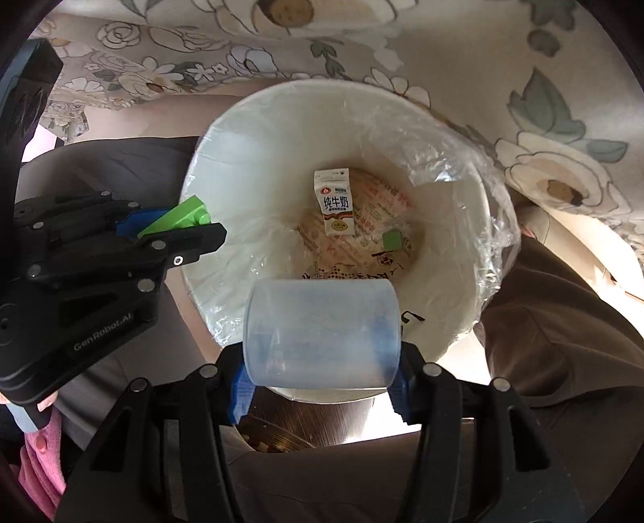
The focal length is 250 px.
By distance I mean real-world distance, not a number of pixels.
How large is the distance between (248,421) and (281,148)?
12.57 inches

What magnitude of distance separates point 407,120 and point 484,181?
5.7cm

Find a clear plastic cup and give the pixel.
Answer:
[322,334]

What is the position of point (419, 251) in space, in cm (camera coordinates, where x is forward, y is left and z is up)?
(33.9, -14.4, 1.7)

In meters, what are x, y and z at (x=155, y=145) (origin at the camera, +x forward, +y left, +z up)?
(0.216, 0.191, 0.138)

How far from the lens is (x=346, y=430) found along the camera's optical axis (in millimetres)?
279

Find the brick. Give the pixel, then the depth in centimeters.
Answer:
(177, 219), 11.8 centimeters

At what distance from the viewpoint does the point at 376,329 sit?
9.0 centimetres

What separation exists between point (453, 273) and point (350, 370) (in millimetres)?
126

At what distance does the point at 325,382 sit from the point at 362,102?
0.535 ft

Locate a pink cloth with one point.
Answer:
(40, 463)

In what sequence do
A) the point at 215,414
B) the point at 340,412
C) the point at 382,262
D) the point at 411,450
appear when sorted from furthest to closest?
the point at 382,262 > the point at 340,412 > the point at 411,450 > the point at 215,414

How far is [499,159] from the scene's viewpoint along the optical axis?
0.333ft

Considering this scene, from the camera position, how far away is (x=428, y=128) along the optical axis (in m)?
0.116

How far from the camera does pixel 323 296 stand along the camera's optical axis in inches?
3.83

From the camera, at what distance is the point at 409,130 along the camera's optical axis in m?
0.123

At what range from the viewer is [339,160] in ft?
1.007

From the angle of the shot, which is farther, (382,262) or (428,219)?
(382,262)

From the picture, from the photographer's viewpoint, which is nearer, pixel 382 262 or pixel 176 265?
pixel 176 265

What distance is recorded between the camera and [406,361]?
0.287 ft

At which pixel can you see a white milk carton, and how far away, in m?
(334, 203), 0.347 m

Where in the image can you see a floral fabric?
(523,81)
